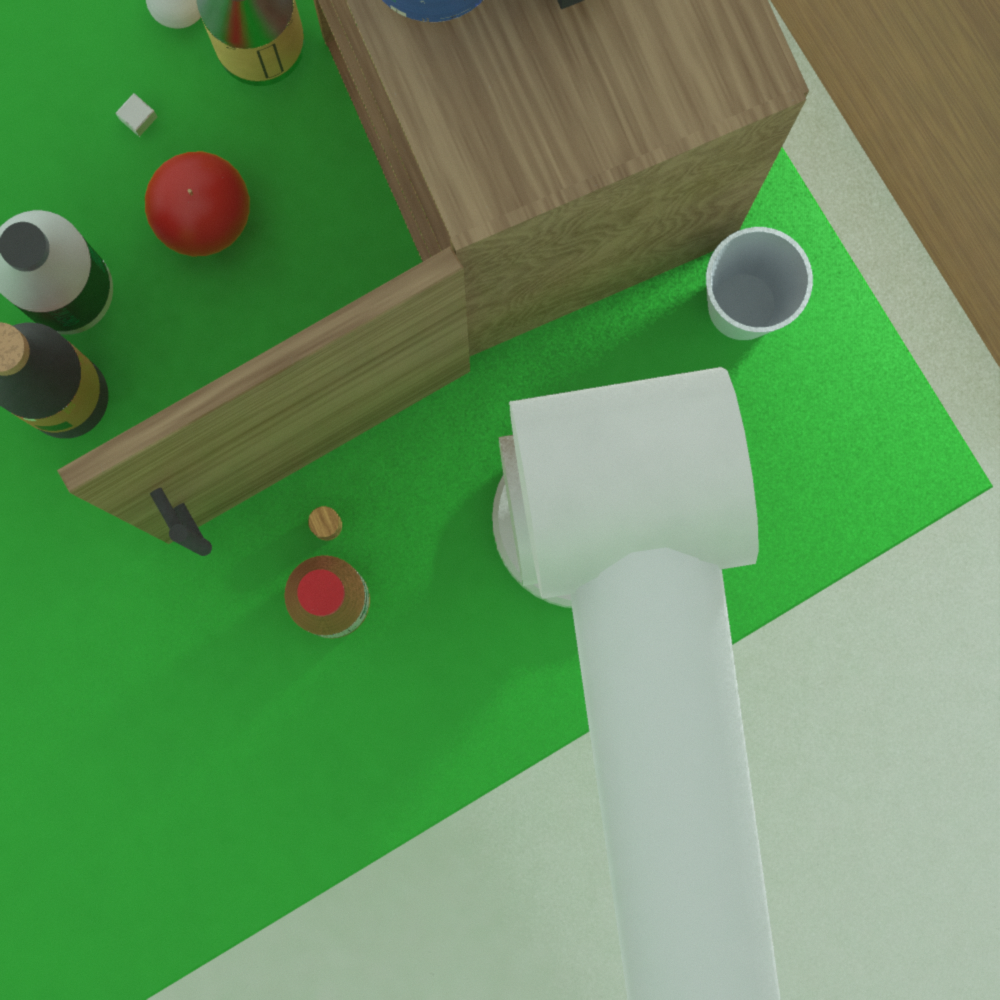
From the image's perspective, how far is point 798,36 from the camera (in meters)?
2.470

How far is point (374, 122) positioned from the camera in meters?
1.584

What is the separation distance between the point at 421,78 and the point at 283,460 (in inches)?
14.79

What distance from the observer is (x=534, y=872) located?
241.7 cm

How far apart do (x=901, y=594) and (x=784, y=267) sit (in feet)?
2.787

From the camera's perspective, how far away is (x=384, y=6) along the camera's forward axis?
132.2 centimetres

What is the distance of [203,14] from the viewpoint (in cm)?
161.3

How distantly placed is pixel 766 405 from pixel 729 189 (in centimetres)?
25.2

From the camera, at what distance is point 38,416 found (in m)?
1.581

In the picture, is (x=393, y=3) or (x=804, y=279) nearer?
(x=393, y=3)

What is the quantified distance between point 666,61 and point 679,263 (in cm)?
39.6

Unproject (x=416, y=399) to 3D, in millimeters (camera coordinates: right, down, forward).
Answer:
(-58, -70, 1693)

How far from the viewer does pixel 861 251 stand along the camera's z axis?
8.110 ft

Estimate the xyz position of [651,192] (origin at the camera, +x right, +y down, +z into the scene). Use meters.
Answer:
(0.086, -0.175, 1.391)

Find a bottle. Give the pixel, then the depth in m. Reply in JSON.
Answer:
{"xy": [53, 272], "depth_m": 1.580}

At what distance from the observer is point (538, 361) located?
1.712 metres

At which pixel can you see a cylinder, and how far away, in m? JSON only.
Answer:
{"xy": [325, 523], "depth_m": 1.668}

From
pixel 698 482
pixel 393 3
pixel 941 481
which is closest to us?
pixel 698 482

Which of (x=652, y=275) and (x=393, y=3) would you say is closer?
(x=393, y=3)
